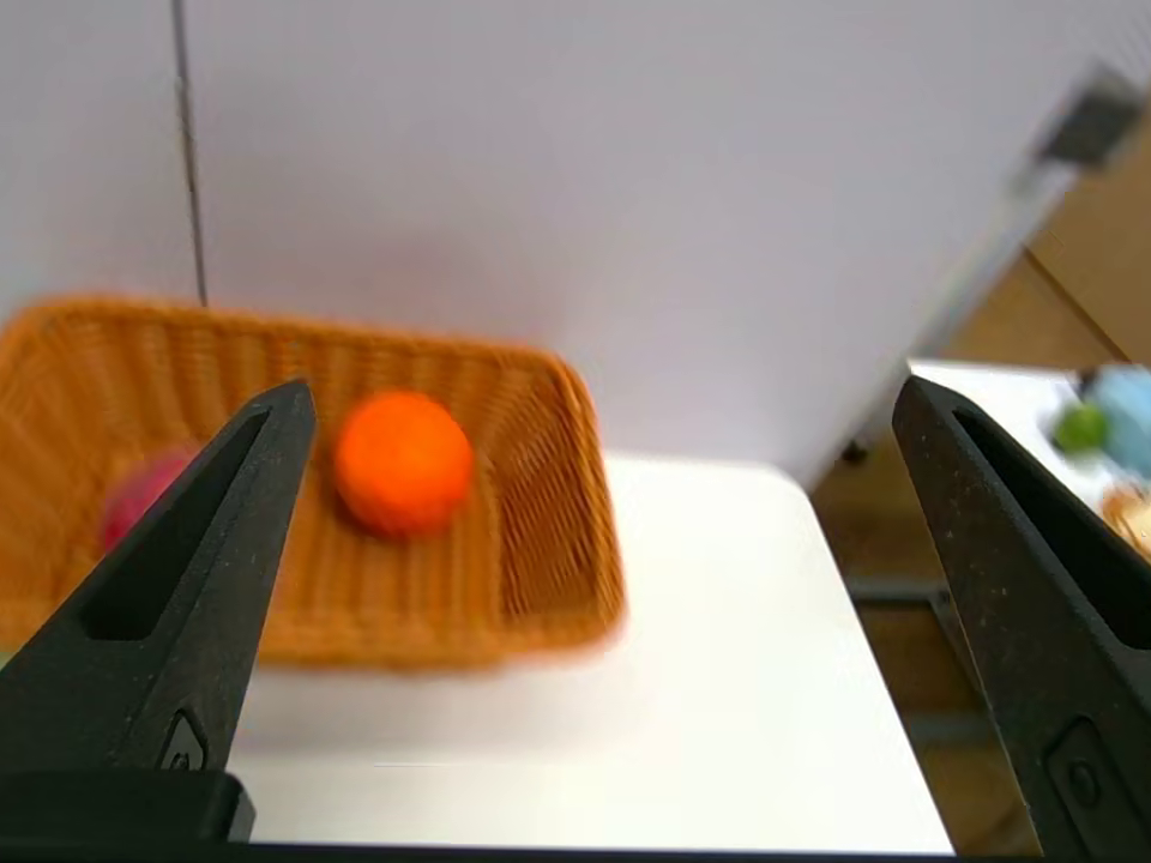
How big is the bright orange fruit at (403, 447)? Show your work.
Physical size ≈ 7.3 cm
Endpoints: (403, 392), (403, 536)
Size in the image = 536 − 392 = 144 px
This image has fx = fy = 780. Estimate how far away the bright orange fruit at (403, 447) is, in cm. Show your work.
Distance = focal length × physical size ÷ size in the image = 780 × 7.3 ÷ 144 = 39.5 cm
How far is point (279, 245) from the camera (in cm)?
39.6
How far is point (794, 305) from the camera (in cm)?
46.0
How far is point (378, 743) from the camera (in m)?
0.36
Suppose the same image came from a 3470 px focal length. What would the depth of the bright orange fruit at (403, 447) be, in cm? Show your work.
Distance = focal length × physical size ÷ size in the image = 3470 × 7.3 ÷ 144 = 175.9 cm
